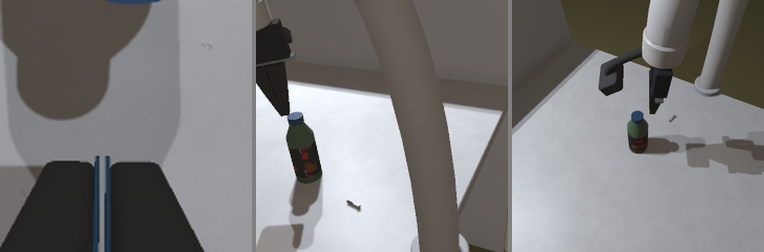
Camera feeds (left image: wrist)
What is the distance between the camera and point (242, 175) in inches? A rough figure will do. Digits only. 13
Between point (166, 141) and point (55, 76), what's the distance in inches? A rough figure will do. Digits only. 2
camera to point (27, 184) distance pls
(Unit: inches) A rough figure will do. Digits only. 13
Judge whether point (55, 76) lies more than 7 in away from the camera. Yes
Need depth of point (166, 141) from the camera. (Unit: inches) A rough figure will do. Digits only. 13
